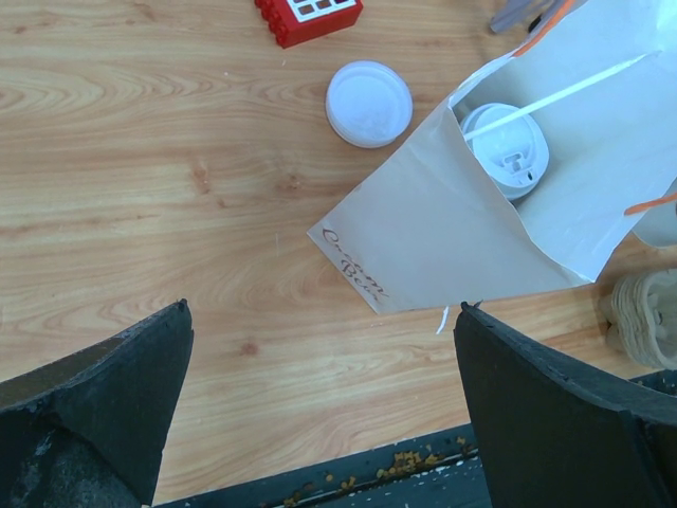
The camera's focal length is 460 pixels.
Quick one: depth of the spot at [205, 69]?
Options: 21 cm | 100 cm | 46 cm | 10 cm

46 cm

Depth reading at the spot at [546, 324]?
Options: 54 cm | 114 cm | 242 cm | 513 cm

54 cm

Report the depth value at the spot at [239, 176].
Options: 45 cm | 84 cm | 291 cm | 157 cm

45 cm

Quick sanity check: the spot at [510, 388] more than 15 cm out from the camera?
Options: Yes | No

No

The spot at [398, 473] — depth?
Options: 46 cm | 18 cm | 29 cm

46 cm

